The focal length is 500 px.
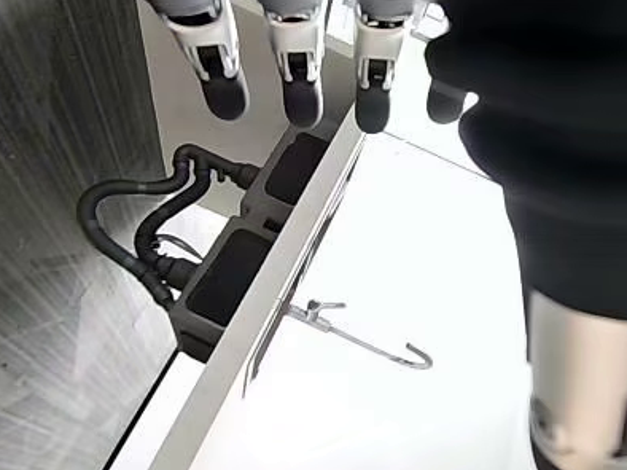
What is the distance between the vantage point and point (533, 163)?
60 millimetres

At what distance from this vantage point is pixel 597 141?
53 mm

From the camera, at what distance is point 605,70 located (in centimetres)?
4.6

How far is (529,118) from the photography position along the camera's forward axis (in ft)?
0.188

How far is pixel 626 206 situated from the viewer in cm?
5.4

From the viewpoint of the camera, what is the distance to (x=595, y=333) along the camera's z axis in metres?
0.104

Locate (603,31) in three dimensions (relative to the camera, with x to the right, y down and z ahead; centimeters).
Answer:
(2.9, -2.0, 4.6)

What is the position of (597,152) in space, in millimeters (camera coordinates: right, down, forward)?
(33, -10, 54)

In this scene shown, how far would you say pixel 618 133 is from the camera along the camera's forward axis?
5.1 centimetres

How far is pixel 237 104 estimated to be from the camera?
19.1 cm

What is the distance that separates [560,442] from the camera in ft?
0.422

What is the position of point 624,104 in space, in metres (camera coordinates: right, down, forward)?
(0.031, -0.013, 0.046)
